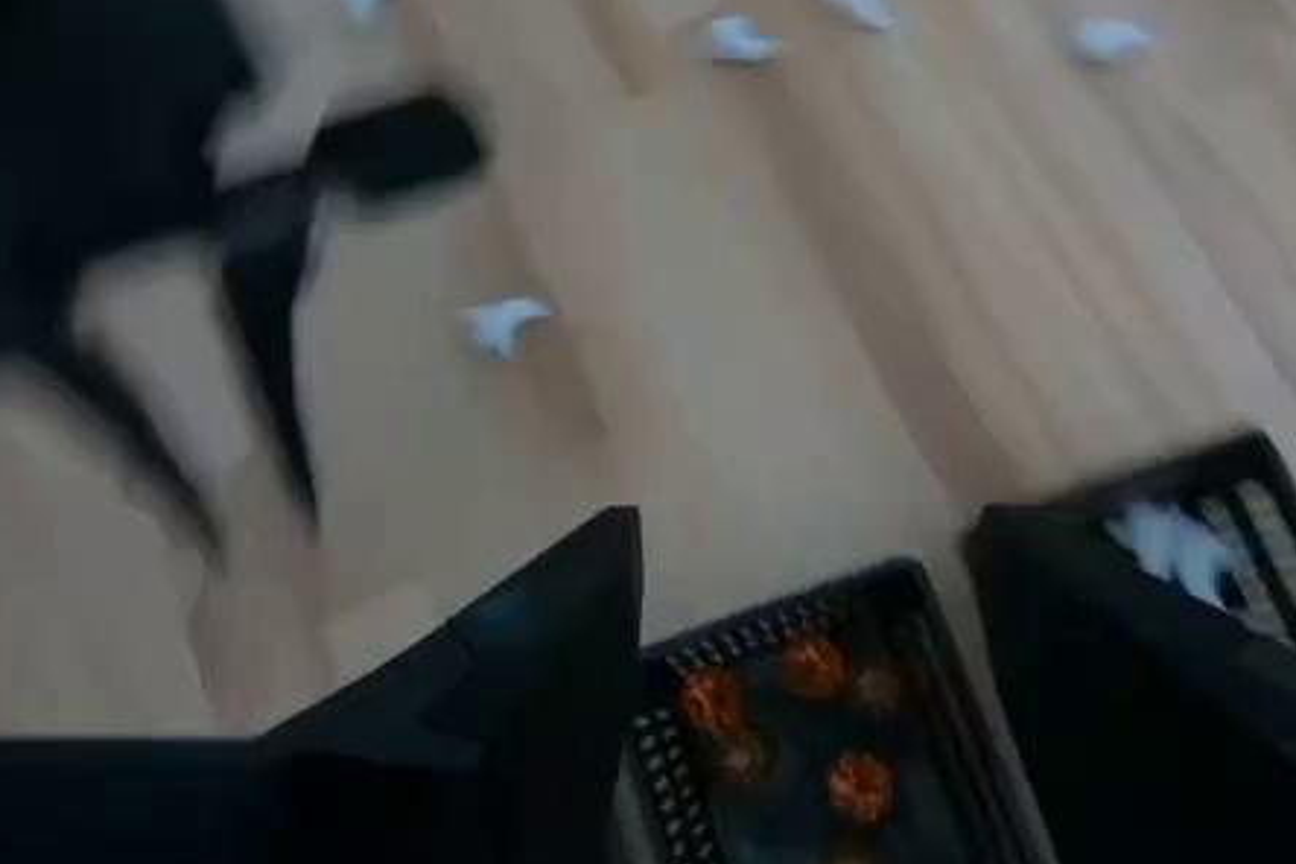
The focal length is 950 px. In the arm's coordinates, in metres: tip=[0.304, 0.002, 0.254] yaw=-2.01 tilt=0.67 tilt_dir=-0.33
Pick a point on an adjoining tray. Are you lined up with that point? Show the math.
Adjoining tray: at (742, 836)
Where the gripper would land if lowered straight down: (806, 630)
Error right in the picture ≈ -0.025 m
Error up in the picture ≈ -0.070 m
Picture right, in the arm's axes = (cos(yaw), sin(yaw)) = (cos(-2.01), sin(-2.01)) = (-0.425, -0.905)
Picture up, in the arm's axes = (-sin(yaw), cos(yaw)) = (0.905, -0.425)
Move = error right · picture right + error up · picture up = -0.025 · (-0.425, -0.905) + (-0.070) · (0.905, -0.425) = (-0.053, 0.052) m
Goal = tip + move = (0.304, 0.002) + (-0.053, 0.052) = (0.251, 0.054) m
Distance to move = √((-0.053)² + 0.052²) = 0.074 m
Lined up (within 0.02 m)? 0.074 ≥ 0.02, so no
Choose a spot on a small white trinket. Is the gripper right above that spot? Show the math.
Small white trinket: at (494, 319)
Where the gripper would land if lowered straight down: (806, 630)
Error right in the picture ≈ -0.127 m
Error up in the picture ≈ 0.127 m
Picture right, in the arm's axes = (cos(yaw), sin(yaw)) = (cos(-2.01), sin(-2.01)) = (-0.425, -0.905)
Picture up, in the arm's axes = (-sin(yaw), cos(yaw)) = (0.905, -0.425)
Move = error right · picture right + error up · picture up = -0.127 · (-0.425, -0.905) + 0.127 · (0.905, -0.425) = (0.169, 0.061) m
Goal = tip + move = (0.304, 0.002) + (0.169, 0.061) = (0.473, 0.063) m
Distance to move = √(0.169² + 0.061²) = 0.180 m
Lined up (within 0.02 m)? 0.180 ≥ 0.02, so no
